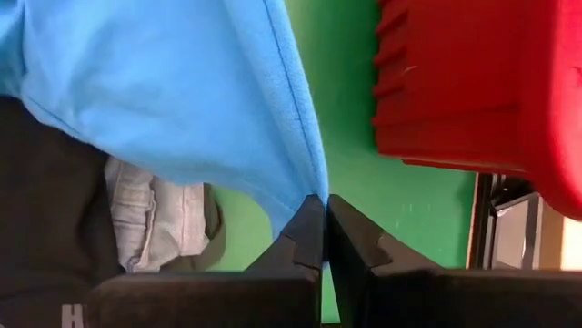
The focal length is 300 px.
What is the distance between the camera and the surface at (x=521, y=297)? 1.4 in
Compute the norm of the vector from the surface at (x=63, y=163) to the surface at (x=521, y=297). 9.0 in
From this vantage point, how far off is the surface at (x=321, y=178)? 4.2 in
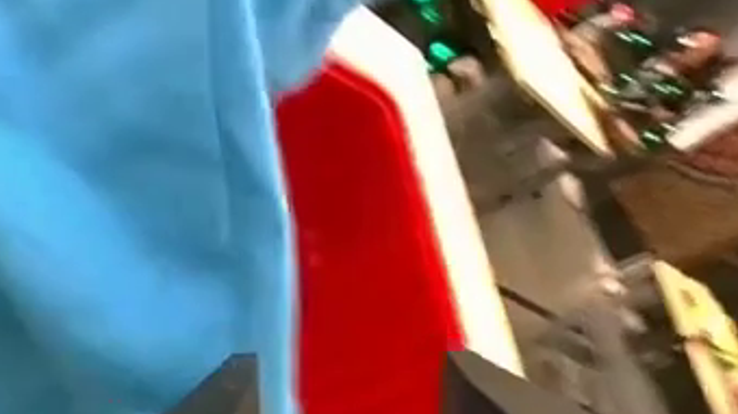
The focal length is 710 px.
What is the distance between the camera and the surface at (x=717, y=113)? 159.2 in
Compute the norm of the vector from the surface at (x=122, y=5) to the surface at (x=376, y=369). 21.8 in
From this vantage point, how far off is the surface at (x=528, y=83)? 96.0 in
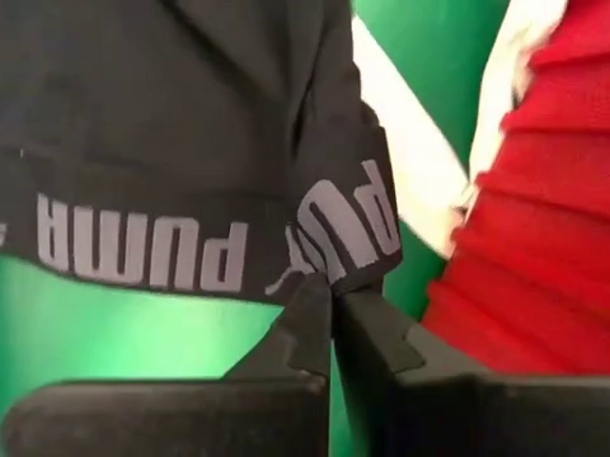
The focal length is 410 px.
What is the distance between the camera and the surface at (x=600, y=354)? 5.1 in
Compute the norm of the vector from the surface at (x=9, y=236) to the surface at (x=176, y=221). 2.7 in
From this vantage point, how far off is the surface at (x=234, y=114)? 7.0 in
